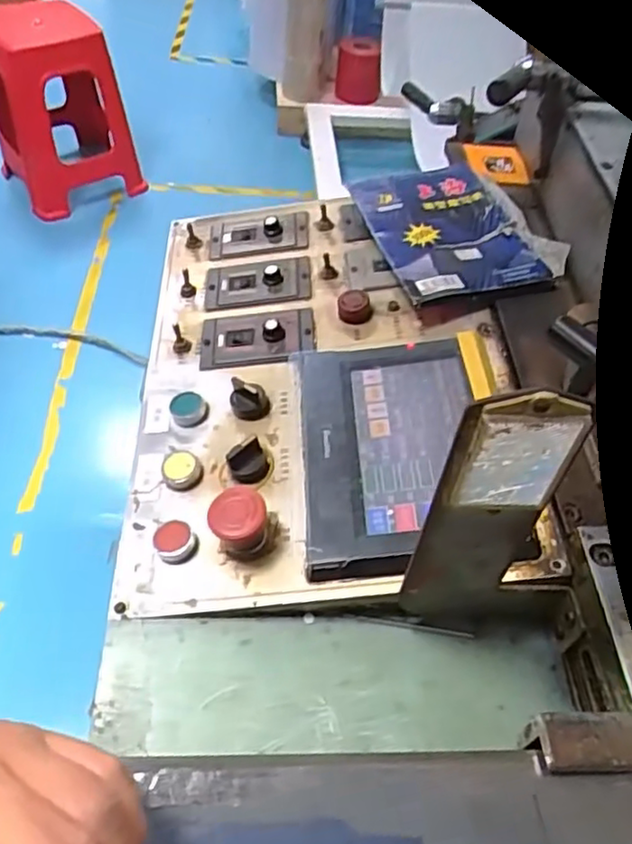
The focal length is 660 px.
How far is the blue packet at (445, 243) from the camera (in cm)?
61.5
